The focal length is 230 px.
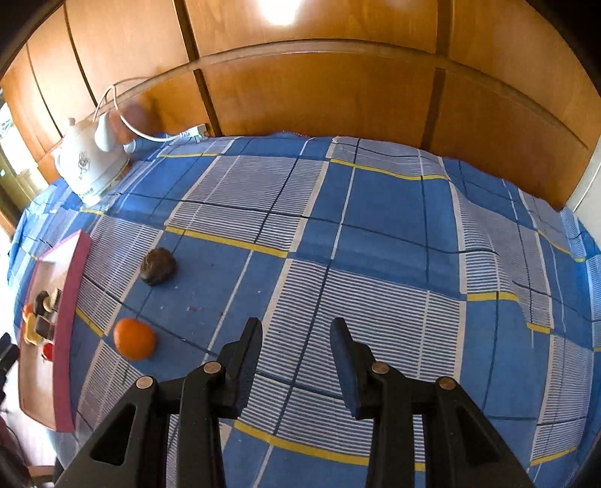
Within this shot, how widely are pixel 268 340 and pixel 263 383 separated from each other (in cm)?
3.6

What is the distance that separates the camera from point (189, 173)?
31.8 cm

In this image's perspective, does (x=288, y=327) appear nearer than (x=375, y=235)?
Yes

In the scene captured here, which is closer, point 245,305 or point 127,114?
point 245,305

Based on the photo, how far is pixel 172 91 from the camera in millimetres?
316

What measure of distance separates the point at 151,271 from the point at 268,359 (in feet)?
0.478

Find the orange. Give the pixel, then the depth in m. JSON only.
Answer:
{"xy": [134, 339], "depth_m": 0.154}

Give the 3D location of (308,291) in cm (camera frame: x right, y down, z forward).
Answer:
(1.1, 2.5, 19.9)

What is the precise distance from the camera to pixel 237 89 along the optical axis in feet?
1.004

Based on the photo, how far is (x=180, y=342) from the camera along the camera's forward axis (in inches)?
7.21

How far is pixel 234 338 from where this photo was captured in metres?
0.183

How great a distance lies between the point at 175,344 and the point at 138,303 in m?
0.072

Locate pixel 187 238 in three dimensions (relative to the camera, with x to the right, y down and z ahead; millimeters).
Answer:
(-126, -28, 247)

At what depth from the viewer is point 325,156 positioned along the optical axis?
0.969 ft

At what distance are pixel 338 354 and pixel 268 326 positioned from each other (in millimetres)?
100

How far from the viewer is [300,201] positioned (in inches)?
10.07

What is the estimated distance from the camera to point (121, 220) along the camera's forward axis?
0.278 meters

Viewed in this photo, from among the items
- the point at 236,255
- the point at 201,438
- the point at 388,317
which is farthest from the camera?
the point at 236,255
